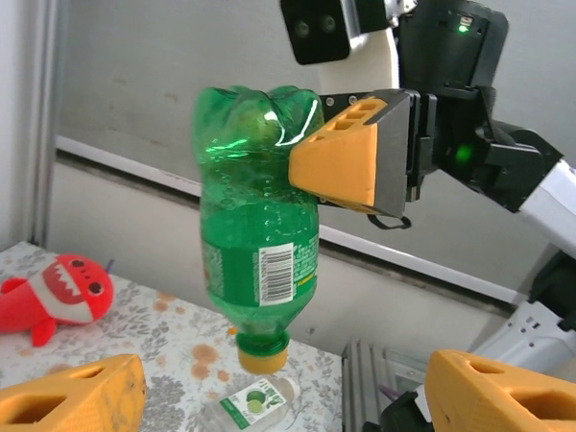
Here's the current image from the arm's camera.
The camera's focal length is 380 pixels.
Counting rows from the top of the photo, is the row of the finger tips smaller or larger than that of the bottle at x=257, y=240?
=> Larger.
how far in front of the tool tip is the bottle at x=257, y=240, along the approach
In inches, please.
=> Approx. 3.3 in.
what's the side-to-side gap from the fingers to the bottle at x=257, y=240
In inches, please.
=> 0.5 in to the left.
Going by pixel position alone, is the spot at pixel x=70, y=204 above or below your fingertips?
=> Above.
